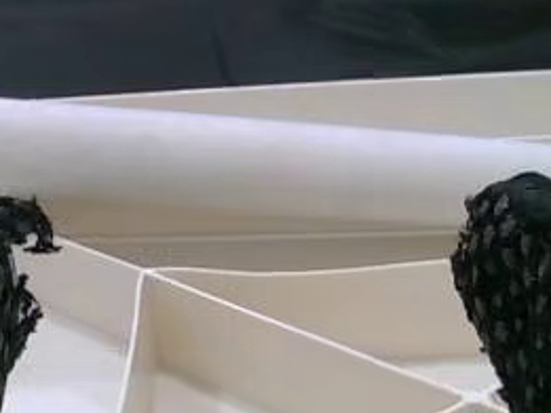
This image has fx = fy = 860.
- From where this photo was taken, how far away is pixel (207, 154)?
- The camera is 10.8 in from pixel (207, 154).
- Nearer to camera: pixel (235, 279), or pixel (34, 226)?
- That's pixel (34, 226).
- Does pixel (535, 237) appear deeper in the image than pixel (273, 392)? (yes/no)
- No.
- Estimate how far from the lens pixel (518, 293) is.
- 3.7 in from the camera.
